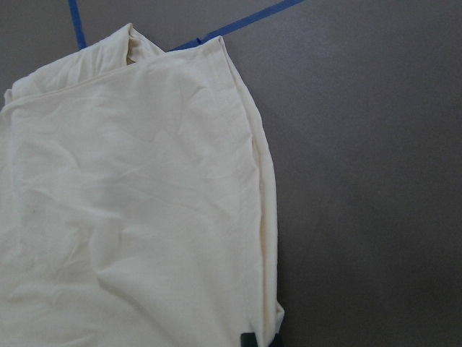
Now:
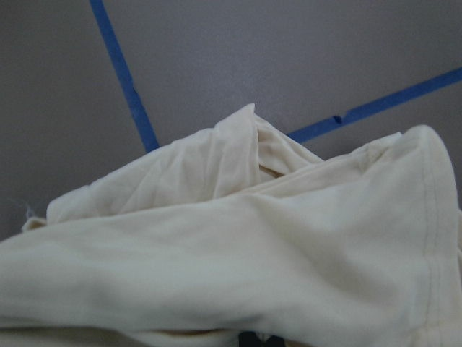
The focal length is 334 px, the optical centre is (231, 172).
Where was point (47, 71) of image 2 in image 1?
[28, 12]
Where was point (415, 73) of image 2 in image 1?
out of view
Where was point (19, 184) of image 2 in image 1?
[9, 78]
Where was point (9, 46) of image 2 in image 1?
out of view
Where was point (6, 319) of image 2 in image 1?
out of view
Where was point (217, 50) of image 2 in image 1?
out of view
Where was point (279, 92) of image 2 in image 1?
[158, 13]
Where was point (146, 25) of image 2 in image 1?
out of view
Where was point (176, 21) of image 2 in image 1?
out of view
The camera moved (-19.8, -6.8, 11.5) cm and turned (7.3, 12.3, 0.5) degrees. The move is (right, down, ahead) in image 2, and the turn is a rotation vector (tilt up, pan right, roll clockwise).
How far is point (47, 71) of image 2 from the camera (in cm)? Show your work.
Same point in image 1: (28, 12)
Lens distortion: small
With the camera's turn undone = (28, 12) rotated by (-7.3, -12.3, -0.5) degrees = (-72, 42)
Shift in x = -72 - 47 = -119 px
Pixels from centre = -72 - 231 = -303 px
Depth = (focal length * move right - pixels from centre * move ahead) / shift = (334 * (-19.8) - (-303) * 11.5) / (-119) = (-6613.2 - (-3484.5)) / (-119) = -3128.7 / (-119) = 26.3 cm
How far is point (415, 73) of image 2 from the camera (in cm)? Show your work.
Same point in image 1: out of view, so can't triangulate
Estimated depth ≈ 25.7 cm
